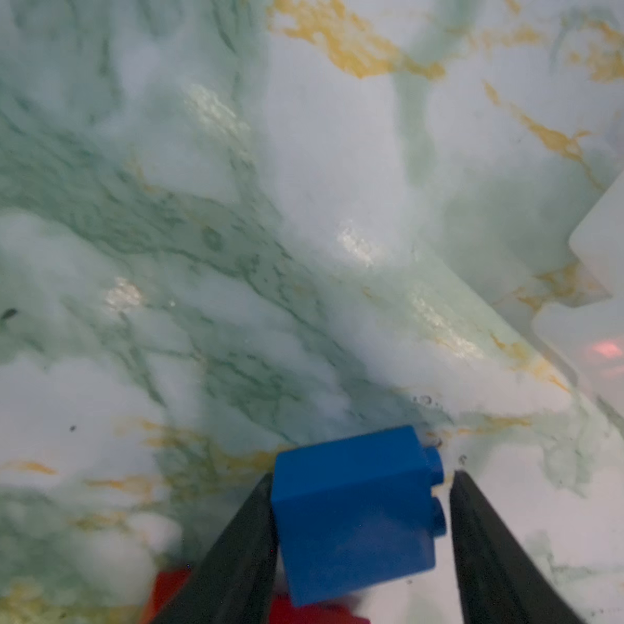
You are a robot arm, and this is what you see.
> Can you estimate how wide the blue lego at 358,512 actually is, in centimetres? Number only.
3.9
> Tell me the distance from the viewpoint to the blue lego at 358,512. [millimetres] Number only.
84
